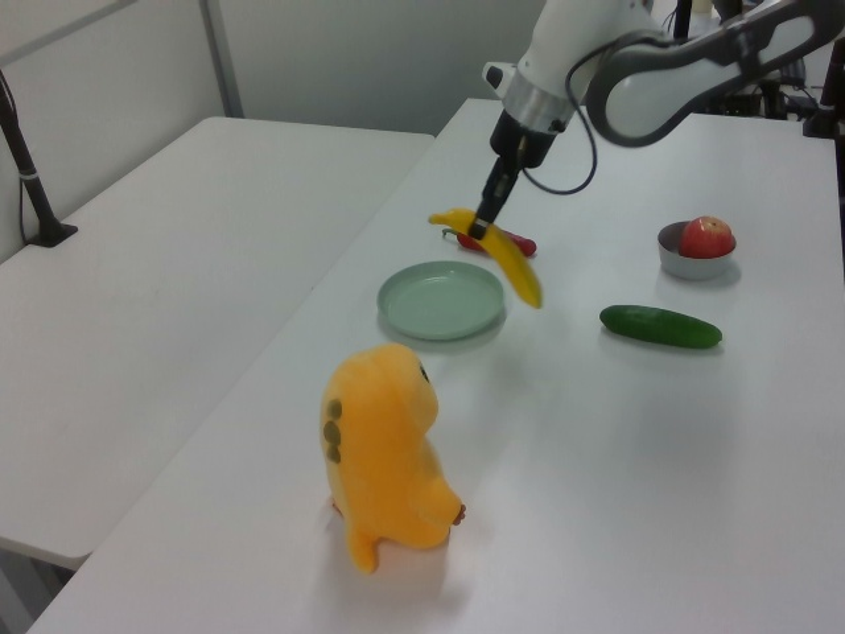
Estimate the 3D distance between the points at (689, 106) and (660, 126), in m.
0.034
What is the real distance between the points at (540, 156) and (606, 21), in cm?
18.2
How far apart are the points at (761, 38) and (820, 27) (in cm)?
5.5
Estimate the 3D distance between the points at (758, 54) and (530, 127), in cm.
27.1
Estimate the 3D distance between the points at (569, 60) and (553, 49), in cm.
2.1
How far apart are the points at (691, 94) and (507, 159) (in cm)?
24.6
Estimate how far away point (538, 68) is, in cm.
93.2
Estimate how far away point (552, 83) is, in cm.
93.1
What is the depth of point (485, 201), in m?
1.020
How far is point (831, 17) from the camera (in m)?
0.785
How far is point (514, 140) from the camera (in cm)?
98.9
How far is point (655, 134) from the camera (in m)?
0.857
